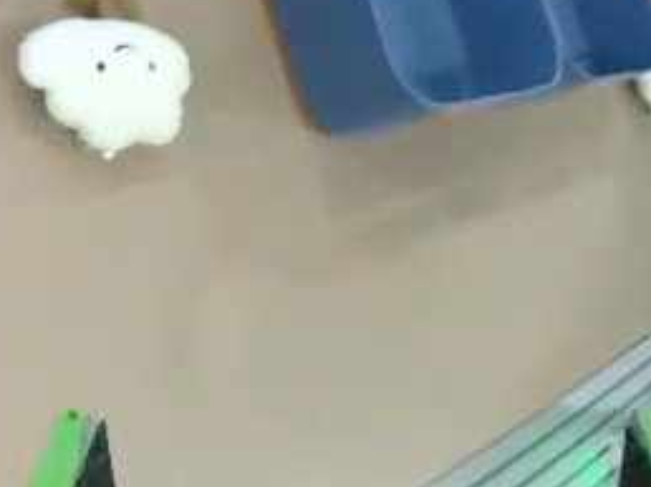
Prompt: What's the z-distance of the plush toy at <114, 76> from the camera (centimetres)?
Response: ~47.1 centimetres

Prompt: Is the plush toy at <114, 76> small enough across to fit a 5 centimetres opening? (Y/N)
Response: N

